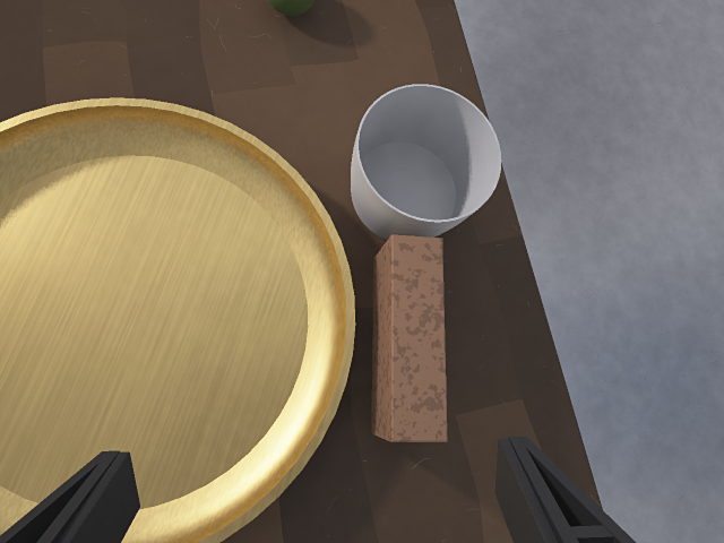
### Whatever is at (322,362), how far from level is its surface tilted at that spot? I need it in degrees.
34

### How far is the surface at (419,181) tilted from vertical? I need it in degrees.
90

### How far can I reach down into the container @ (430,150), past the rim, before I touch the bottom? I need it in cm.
5.1

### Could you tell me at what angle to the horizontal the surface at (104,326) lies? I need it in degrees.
0

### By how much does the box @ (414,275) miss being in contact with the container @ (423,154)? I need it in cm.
0.5

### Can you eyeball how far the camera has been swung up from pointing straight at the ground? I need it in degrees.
17

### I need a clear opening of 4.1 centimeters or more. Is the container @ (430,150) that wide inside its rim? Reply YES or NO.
YES

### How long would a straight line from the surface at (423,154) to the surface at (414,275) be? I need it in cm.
10.0

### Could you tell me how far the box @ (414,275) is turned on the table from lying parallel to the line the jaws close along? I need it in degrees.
87

